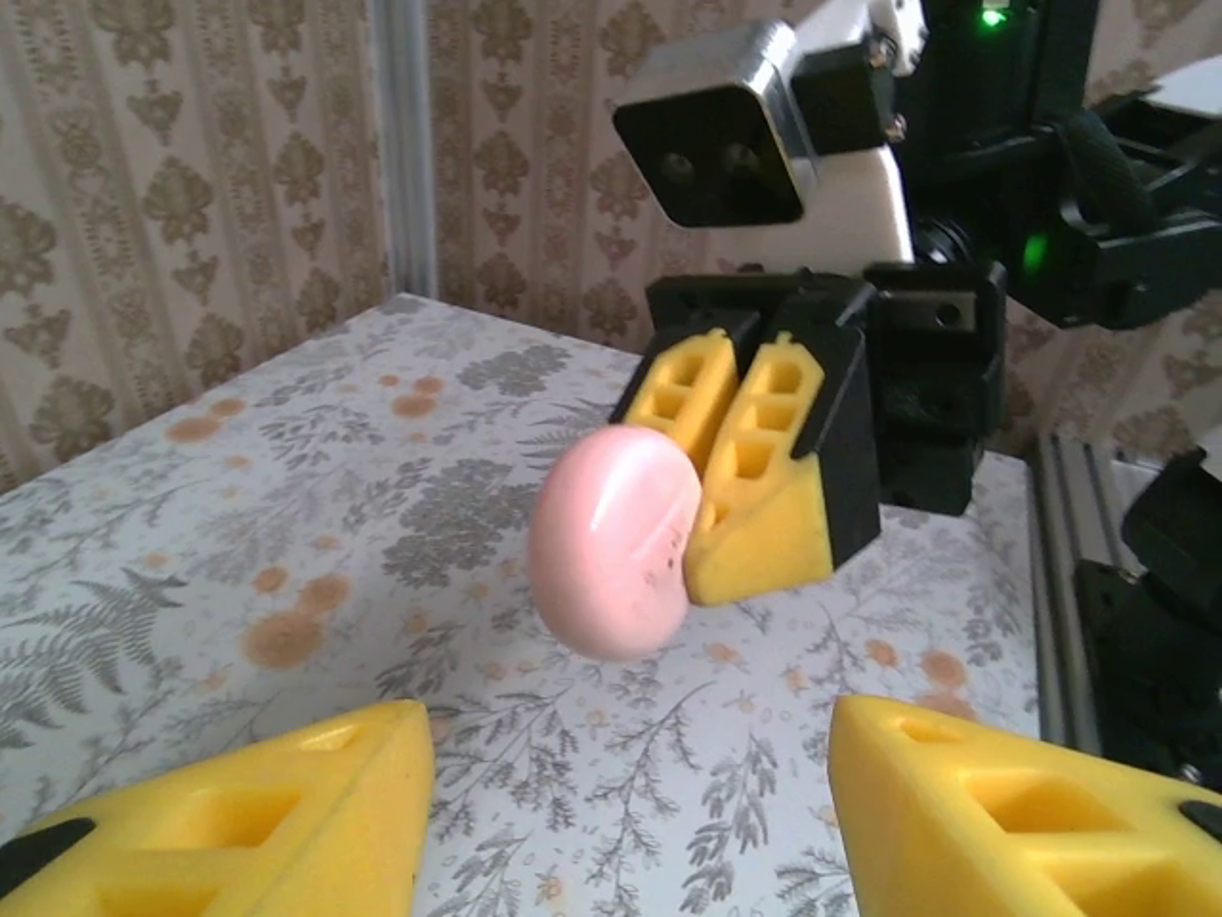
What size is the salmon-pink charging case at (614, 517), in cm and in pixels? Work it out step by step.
Actual size: about 4.7 cm
Endpoints: (599, 657), (624, 426)
Size in pixels = sqrt((624 - 599)^2 + (657 - 426)^2) = 232 px
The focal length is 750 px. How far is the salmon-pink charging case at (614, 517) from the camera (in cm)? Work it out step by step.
Depth = focal length * actual size / size in pixels = 750 * 4.7 / 232 = 15.2 cm
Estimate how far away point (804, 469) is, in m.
0.160
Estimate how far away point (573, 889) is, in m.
0.341
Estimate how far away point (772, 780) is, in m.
0.397
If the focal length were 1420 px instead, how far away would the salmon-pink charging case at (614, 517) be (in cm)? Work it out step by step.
Depth = focal length * actual size / size in pixels = 1420 * 4.7 / 232 = 28.8 cm
